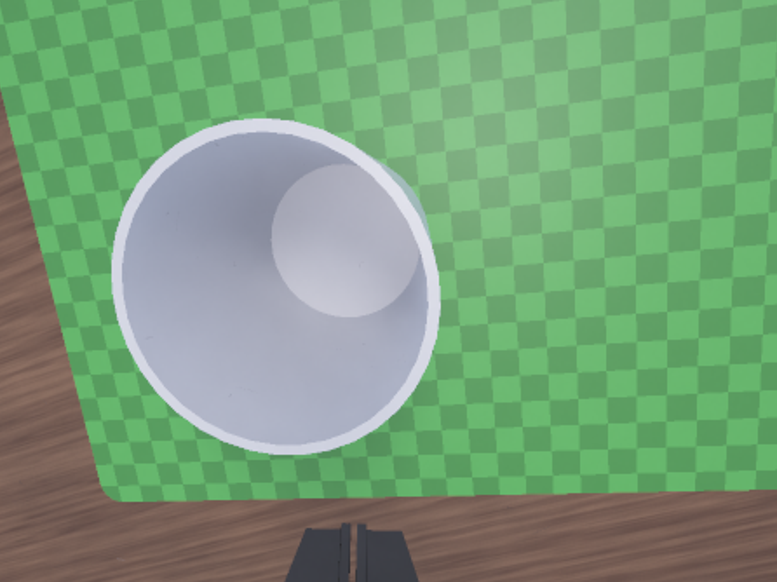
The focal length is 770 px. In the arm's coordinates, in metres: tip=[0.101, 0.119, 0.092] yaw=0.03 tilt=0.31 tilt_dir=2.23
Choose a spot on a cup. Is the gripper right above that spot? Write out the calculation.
Cup: pixel (276, 286)
Where the gripper would land: (459, 278)
Error right in the image ≈ -0.066 m
Error up in the image ≈ -0.005 m
Image right, in the arm's axes = (cos(yaw), sin(yaw)) = (cos(0.03), sin(0.03)) = (1.000, 0.030)
Image up, in the arm's axes = (-sin(yaw), cos(yaw)) = (-0.030, 1.000)
Move = error right · image right + error up · image up = -0.066 · (1.000, 0.030) + (-0.005) · (-0.030, 1.000) = (-0.066, -0.007) m
Goal = tip + move = (0.101, 0.119) + (-0.066, -0.007) = (0.035, 0.112) m
Distance to move = √((-0.066)² + (-0.007)²) = 0.066 m
Lined up (within 0.02 m)? 0.066 ≥ 0.02, so no
